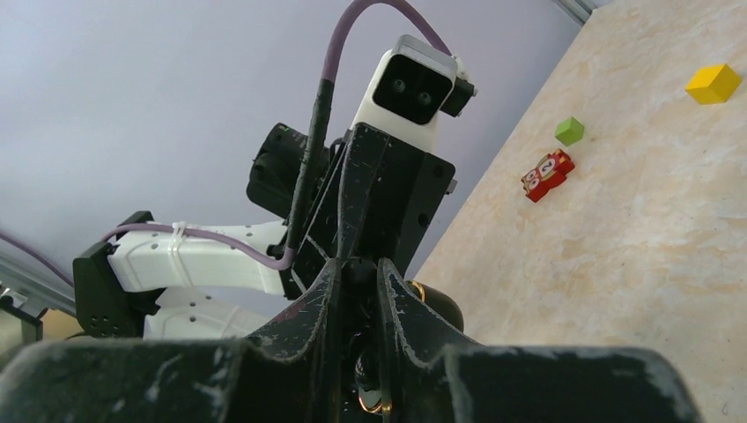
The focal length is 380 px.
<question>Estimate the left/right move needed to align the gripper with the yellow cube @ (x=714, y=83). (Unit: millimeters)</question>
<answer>Right: 320 mm</answer>
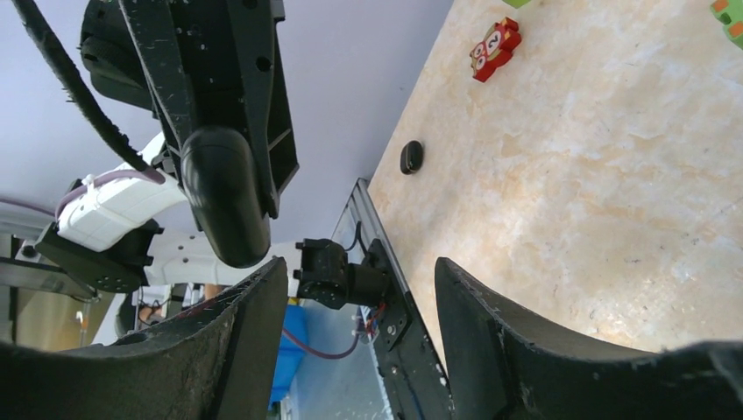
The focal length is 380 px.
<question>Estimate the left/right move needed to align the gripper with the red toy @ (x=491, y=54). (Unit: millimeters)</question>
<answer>Right: 153 mm</answer>
